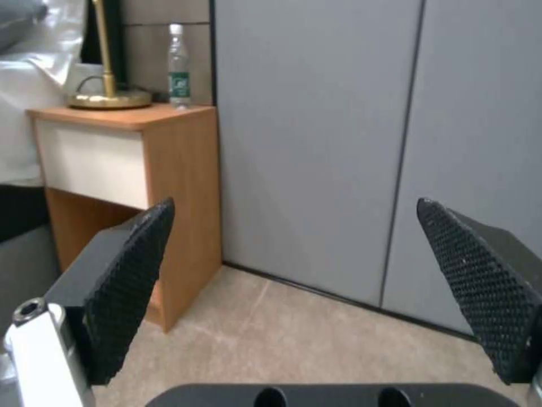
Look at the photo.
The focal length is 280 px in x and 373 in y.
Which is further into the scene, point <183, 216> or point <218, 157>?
point <218, 157>
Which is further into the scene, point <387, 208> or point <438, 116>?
point <387, 208>
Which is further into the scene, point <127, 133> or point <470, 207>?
point <470, 207>
